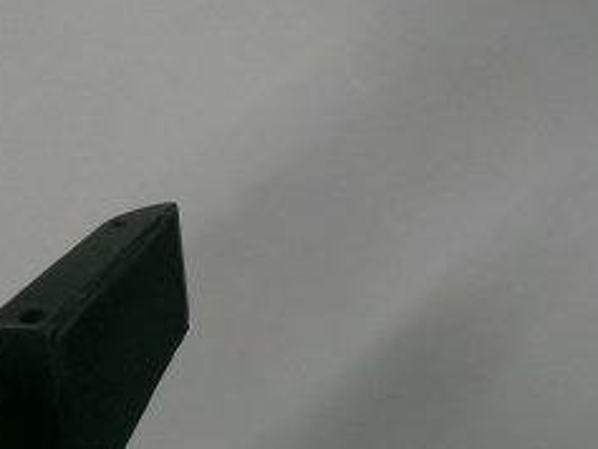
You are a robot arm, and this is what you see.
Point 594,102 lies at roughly 0.16 meters from the camera.
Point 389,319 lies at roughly 0.15 meters from the camera.
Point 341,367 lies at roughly 0.15 meters from the camera.
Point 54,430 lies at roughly 0.07 meters from the camera.
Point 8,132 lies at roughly 0.24 meters from the camera.
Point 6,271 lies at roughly 0.20 meters from the camera.
